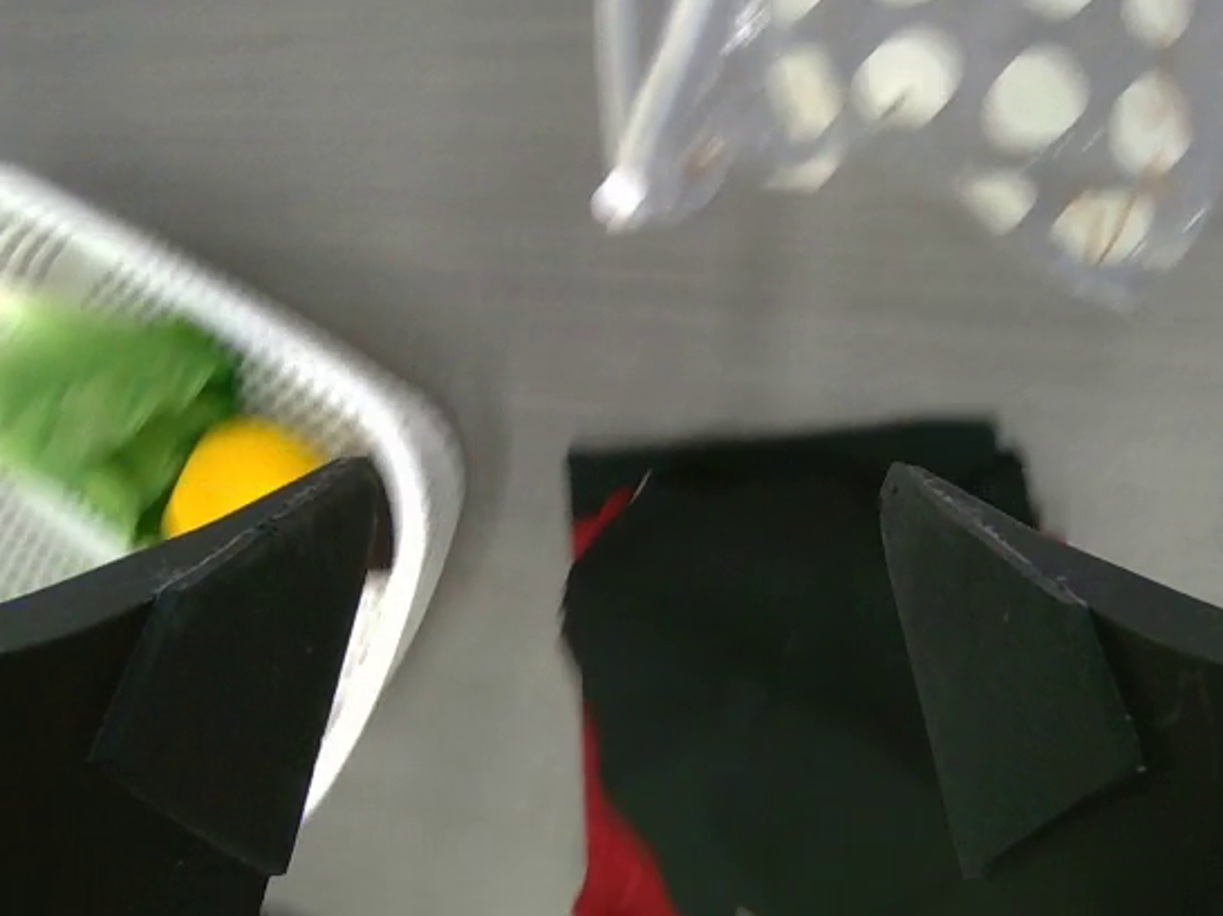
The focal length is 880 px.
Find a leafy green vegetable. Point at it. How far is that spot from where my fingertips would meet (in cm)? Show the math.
Where the fingertips would meet: at (622, 483), depth ≈ 14.9 cm
Leafy green vegetable: at (90, 402), depth ≈ 42.9 cm
Forward = object depth - fingertip depth = 42.9 - 14.9 = 28.0 cm
Right of the fingertips ≈ -26.8 cm
Down from the fingertips ≈ -0.6 cm
Straight-line distance = sqrt(forward^2 + right^2 + down^2) = sqrt(28.0^2 + (-26.8)^2 + (-0.6)^2) = 38.8 cm
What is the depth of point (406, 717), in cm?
48.6
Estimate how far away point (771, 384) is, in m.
0.413
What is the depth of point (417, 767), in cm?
48.6
